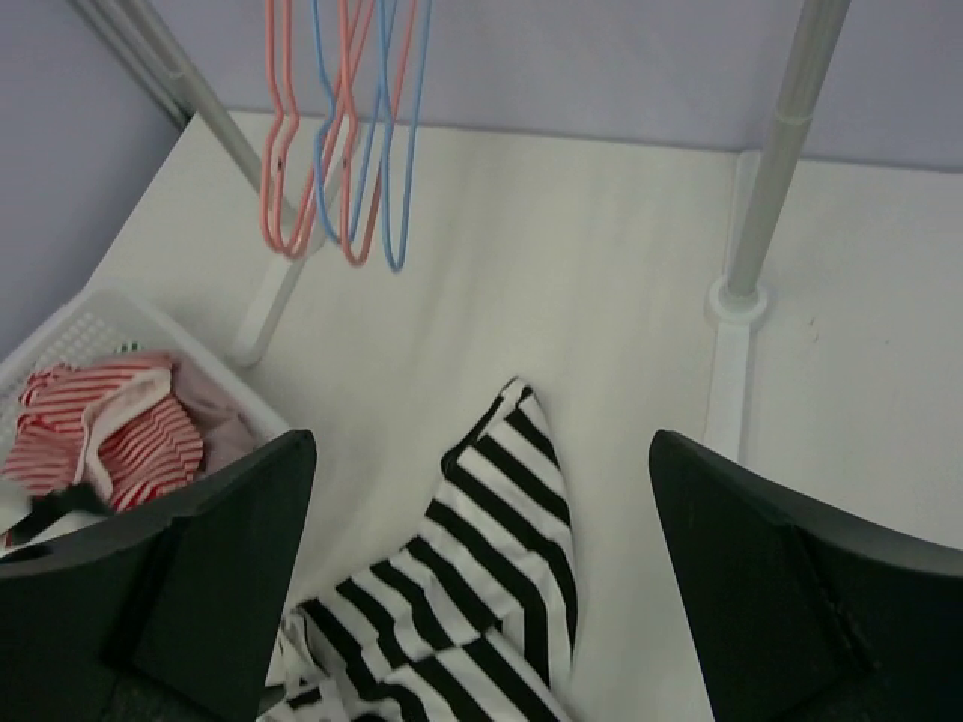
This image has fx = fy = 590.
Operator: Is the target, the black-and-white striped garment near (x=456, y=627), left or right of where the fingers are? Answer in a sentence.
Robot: Relative to my fingers, the black-and-white striped garment is on my left.
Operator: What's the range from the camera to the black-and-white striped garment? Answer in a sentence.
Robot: The camera sees the black-and-white striped garment at a depth of 0.471 m.
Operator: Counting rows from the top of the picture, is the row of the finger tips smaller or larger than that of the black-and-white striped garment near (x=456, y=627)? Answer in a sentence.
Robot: The row number is smaller for the finger tips.
